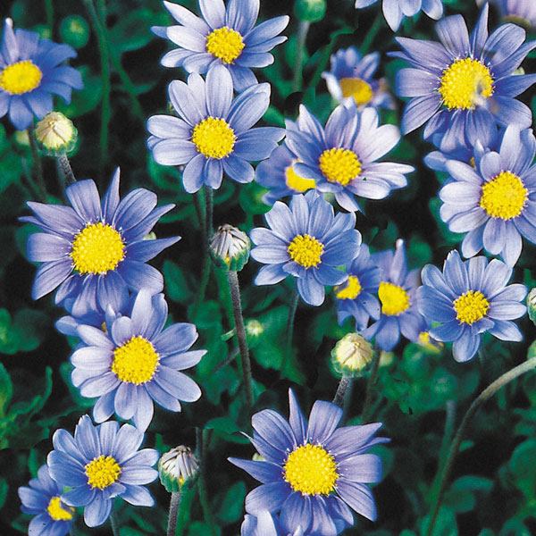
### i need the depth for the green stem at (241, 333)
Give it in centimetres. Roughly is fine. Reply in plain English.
About 27 centimeters from the camera.

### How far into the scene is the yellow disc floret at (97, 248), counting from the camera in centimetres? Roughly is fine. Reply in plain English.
The yellow disc floret at (97, 248) sits about 27 centimeters away.

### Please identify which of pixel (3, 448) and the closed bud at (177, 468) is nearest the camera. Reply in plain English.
It looks like the closed bud at (177, 468) is nearer.

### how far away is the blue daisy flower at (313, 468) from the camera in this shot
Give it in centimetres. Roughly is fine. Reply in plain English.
I'd say 26 centimeters.

